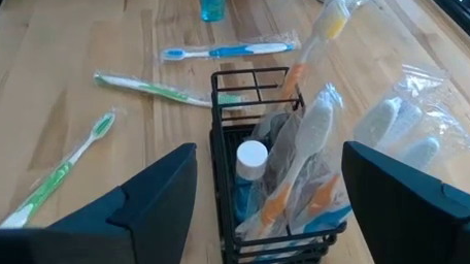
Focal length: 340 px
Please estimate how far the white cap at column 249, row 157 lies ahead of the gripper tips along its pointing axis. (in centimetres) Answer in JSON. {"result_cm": 11.5}
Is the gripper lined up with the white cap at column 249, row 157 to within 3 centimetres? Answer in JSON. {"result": false}
